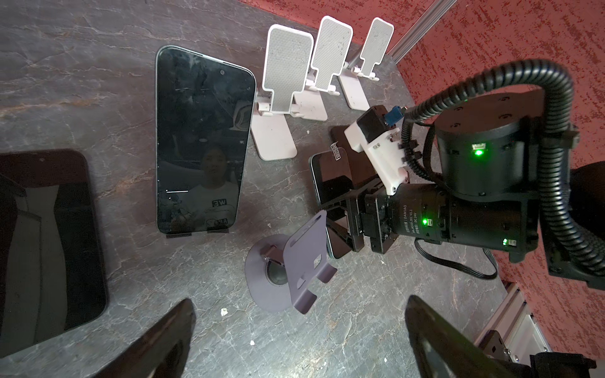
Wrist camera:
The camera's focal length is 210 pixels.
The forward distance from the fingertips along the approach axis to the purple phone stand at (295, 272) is 7.8 cm.
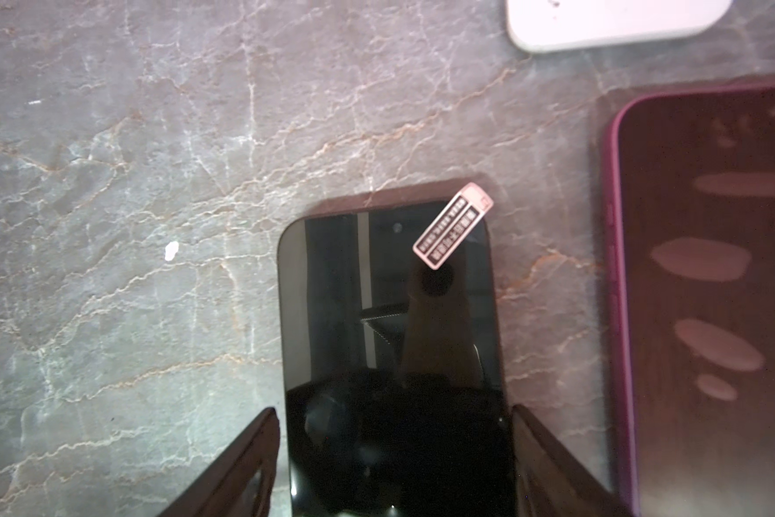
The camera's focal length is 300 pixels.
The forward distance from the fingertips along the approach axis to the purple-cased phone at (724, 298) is 0.7 cm.
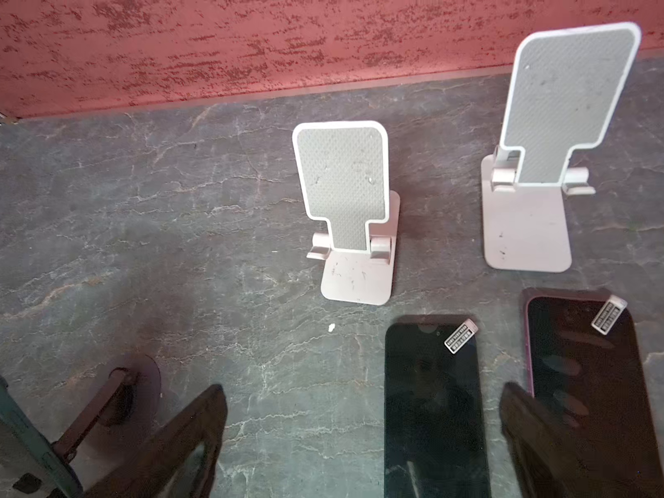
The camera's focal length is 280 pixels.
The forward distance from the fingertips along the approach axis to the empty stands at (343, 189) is 13.6 cm.
